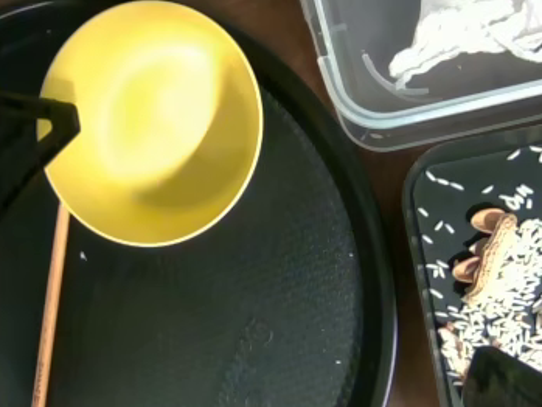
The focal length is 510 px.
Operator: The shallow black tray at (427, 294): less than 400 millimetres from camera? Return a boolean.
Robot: true
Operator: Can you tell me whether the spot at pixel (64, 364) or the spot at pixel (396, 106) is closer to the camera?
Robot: the spot at pixel (396, 106)
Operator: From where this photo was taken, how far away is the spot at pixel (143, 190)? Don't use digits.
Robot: two hundred eighty-two millimetres
